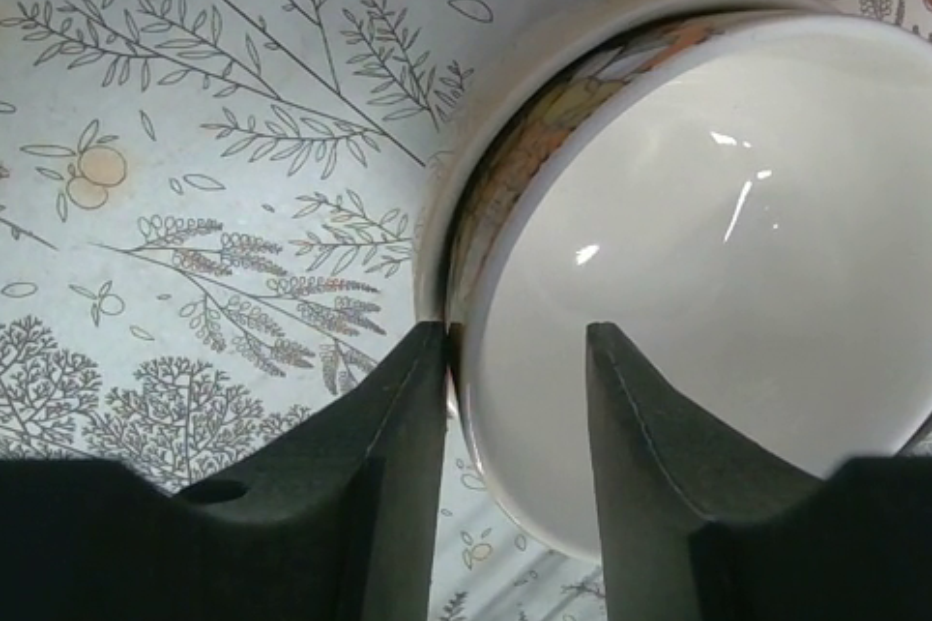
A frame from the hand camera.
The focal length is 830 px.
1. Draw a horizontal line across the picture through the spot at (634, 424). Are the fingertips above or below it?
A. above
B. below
A
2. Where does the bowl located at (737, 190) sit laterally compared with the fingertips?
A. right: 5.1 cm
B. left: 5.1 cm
A
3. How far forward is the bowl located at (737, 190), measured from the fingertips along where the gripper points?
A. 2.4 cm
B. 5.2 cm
B
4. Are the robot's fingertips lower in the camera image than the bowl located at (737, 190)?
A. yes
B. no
A
